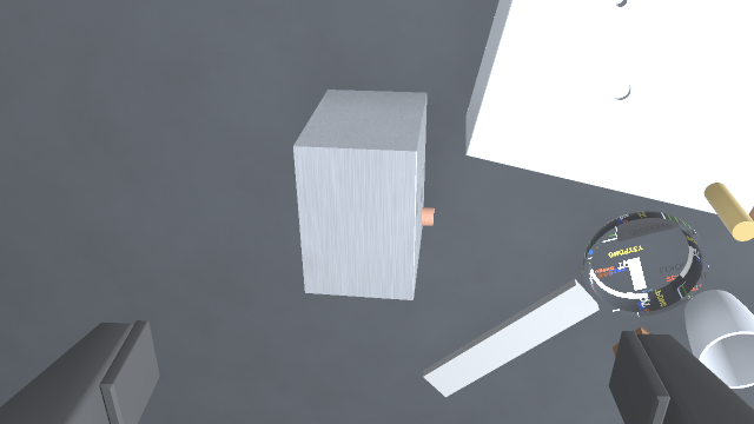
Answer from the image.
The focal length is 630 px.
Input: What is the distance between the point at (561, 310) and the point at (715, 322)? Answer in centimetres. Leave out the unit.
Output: 10.3
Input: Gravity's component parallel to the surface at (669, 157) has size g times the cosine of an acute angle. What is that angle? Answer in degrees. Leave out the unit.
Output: 90
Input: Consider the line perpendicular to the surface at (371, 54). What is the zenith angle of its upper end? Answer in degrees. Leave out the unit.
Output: 0
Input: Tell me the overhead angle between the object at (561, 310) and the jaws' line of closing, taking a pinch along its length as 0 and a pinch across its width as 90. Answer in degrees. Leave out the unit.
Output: 44
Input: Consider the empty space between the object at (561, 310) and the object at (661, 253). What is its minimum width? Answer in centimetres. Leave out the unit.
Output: 0.8
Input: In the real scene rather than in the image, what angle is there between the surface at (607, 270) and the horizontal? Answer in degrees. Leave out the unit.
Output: 0
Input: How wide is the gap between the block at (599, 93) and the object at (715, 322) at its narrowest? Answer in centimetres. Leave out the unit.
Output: 9.1
